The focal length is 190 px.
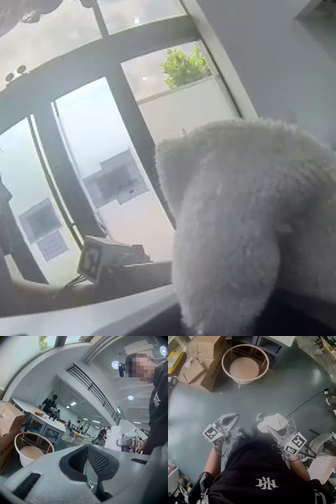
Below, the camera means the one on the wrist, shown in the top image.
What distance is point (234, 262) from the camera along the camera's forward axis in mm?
59

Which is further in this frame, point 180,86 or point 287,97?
point 180,86

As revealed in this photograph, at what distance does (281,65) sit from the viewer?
5.408ft

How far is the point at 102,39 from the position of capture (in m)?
1.92

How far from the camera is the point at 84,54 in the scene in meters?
1.90

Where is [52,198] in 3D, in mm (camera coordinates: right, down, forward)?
(-1102, 266, 1791)

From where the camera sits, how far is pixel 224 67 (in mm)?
1795

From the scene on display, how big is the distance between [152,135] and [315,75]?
1.87 metres

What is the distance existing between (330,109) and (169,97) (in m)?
1.72

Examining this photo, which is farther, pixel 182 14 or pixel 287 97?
pixel 182 14

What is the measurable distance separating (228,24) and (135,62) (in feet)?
3.34

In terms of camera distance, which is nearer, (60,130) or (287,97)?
(287,97)

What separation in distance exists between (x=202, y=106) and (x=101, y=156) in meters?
1.10

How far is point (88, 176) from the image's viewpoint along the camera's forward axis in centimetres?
183.2

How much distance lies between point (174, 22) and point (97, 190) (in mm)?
1928

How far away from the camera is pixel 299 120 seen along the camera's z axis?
158.6 centimetres

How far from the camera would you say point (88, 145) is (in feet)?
6.15

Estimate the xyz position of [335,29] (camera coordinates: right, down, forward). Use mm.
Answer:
(2083, -2001, 1737)

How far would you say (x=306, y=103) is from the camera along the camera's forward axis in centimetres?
160.5

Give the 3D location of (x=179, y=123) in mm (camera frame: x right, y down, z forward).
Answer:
(106, -445, 1932)

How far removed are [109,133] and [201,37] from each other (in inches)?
55.97
